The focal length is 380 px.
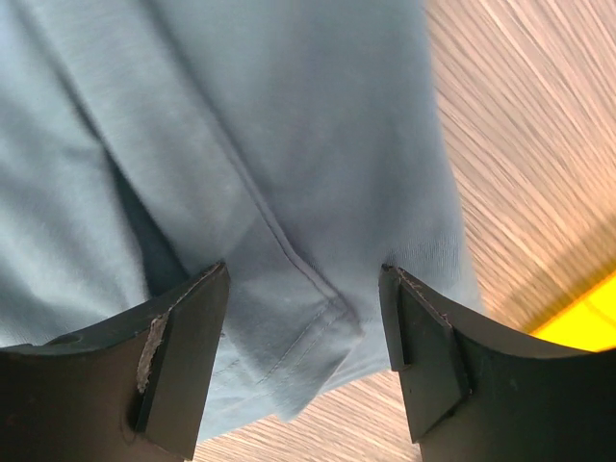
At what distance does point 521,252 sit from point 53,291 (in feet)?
0.645

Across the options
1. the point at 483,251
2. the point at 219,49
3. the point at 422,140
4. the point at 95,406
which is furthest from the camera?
the point at 483,251

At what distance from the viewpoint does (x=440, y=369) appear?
8.6cm

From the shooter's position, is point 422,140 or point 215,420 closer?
point 422,140

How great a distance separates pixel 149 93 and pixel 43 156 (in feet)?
0.136

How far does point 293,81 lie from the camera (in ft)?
0.411

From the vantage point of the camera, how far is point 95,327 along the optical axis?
0.277 feet

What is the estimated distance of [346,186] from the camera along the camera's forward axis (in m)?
0.144

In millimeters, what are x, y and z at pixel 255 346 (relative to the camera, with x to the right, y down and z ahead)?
(-23, 49, 161)

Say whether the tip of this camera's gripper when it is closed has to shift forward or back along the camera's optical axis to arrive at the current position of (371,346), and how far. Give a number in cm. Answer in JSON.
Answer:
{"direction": "forward", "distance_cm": 2.8}

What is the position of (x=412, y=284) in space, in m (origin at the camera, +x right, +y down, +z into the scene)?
(0.033, 0.017, 0.119)

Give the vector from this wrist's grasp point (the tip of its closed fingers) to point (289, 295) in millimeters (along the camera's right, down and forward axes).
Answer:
(-6, 9, 7)

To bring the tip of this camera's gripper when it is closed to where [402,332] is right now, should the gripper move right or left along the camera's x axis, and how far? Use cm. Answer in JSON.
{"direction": "right", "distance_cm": 3.2}

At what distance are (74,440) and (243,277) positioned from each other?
9.2 cm

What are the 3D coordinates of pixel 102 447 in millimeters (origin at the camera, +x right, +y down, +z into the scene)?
(-38, 40, 69)

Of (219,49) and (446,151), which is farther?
(446,151)

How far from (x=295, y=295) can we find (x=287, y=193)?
44 mm

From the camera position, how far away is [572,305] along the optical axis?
186mm

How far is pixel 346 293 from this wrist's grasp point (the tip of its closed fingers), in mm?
24

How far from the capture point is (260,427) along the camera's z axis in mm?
196

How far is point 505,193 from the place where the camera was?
158 mm

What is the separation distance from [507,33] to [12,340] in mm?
218

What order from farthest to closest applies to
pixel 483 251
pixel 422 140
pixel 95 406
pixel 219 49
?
pixel 483 251, pixel 422 140, pixel 219 49, pixel 95 406

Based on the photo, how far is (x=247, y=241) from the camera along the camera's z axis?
146mm

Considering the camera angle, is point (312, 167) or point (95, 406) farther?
point (312, 167)

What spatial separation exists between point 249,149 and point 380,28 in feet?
0.194

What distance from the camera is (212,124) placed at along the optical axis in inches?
5.05
